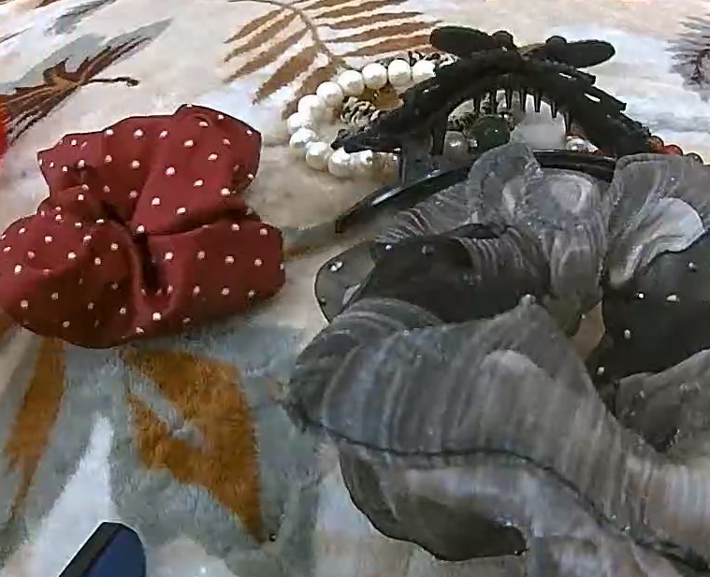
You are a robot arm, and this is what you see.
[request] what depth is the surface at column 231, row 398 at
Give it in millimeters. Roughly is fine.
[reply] 126
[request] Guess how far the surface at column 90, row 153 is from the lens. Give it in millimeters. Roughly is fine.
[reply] 144
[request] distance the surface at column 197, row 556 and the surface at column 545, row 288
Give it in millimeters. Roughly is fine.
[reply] 82
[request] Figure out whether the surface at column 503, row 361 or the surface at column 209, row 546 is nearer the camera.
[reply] surface at column 503, row 361
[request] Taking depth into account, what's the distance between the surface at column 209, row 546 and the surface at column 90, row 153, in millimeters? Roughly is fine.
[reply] 107
